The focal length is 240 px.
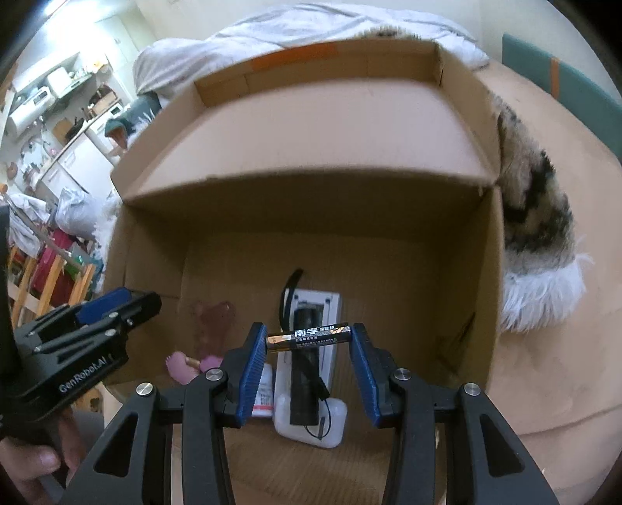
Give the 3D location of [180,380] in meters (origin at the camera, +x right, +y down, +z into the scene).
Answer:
(-0.137, 0.117, 0.207)

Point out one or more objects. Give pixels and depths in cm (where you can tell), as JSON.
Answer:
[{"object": "small white bottle", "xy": [264, 393], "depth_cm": 17.3}, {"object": "beige cushion", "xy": [563, 368]}, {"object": "open cardboard box", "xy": [311, 216], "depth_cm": 17.1}, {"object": "strap", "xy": [283, 309], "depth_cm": 18.6}]

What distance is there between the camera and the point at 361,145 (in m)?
0.112

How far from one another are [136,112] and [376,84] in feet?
1.674

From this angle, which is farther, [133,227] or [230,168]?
[133,227]

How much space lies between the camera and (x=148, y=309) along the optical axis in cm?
14.7

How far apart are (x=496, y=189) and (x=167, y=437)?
6.55 inches

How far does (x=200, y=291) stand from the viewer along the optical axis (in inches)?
9.49

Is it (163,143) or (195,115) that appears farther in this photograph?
(195,115)

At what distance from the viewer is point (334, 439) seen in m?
0.142

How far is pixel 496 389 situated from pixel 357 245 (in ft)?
0.615

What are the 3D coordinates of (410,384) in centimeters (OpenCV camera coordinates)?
(3.3, 3.8, 6.8)

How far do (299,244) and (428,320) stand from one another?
0.424ft

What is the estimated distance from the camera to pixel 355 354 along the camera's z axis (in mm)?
101

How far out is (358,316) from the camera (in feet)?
0.620

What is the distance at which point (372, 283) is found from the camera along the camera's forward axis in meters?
0.191

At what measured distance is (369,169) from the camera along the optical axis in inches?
4.01

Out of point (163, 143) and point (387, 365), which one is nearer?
point (387, 365)
